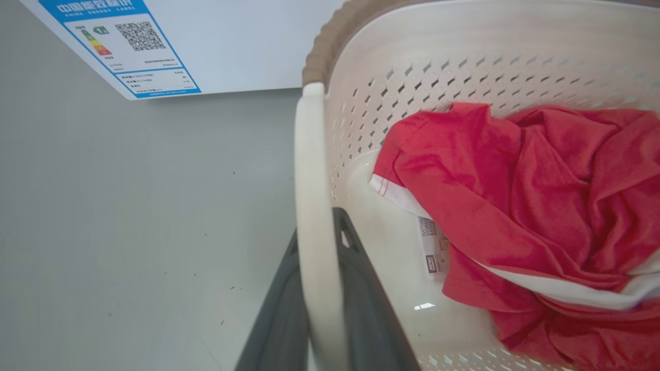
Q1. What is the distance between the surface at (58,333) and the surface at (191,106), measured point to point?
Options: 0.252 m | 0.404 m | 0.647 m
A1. 0.252 m

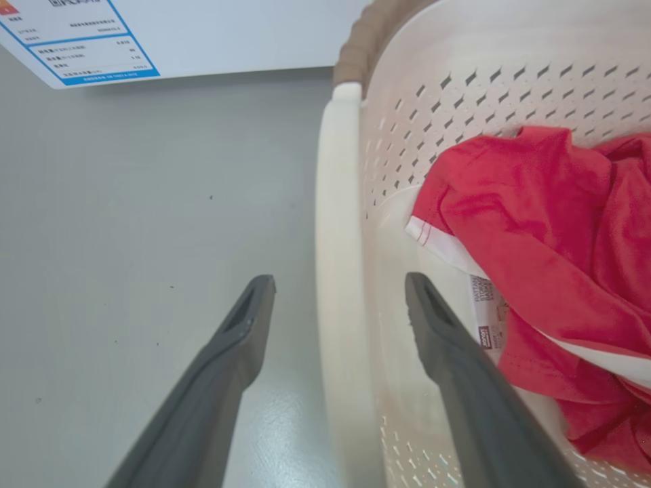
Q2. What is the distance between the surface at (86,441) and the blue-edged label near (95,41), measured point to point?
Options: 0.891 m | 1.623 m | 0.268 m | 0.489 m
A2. 0.268 m

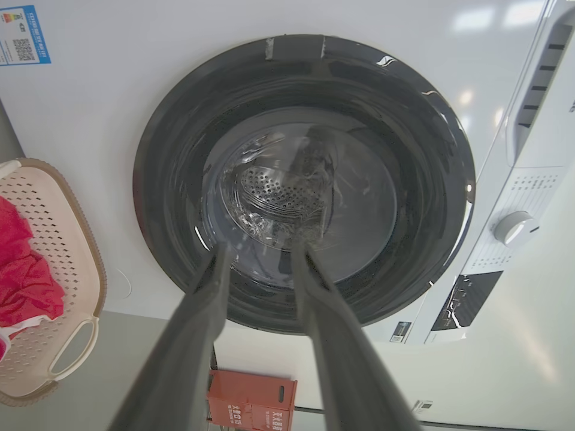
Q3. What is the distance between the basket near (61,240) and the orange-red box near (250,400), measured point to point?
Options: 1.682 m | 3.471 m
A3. 1.682 m

